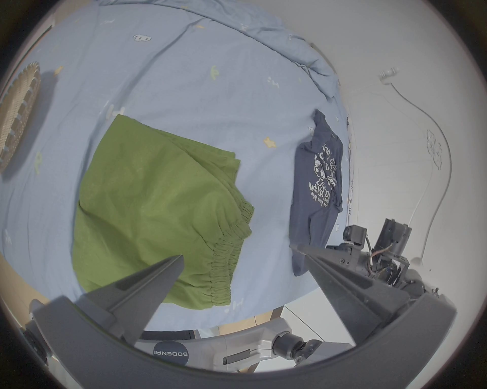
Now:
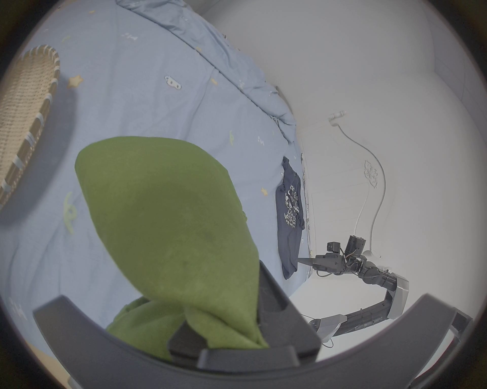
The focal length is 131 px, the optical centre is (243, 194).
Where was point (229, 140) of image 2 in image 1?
[211, 75]
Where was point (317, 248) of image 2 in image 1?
hidden
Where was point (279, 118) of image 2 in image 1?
[310, 67]
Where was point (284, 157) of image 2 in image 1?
[317, 110]
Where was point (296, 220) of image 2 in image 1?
[330, 198]
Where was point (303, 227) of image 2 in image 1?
[340, 209]
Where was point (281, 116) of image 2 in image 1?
[311, 64]
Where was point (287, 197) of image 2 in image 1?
[318, 161]
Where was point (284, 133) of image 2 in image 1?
[319, 85]
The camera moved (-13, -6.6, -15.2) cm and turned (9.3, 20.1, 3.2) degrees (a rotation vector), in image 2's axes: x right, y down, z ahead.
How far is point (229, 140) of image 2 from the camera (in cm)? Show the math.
Same point in image 1: (211, 75)
Lens distortion: too large to triangulate
Depth by eye: about 38.3 cm
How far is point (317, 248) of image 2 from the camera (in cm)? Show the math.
Same point in image 1: hidden, so can't triangulate
Depth by eye: about 85.6 cm
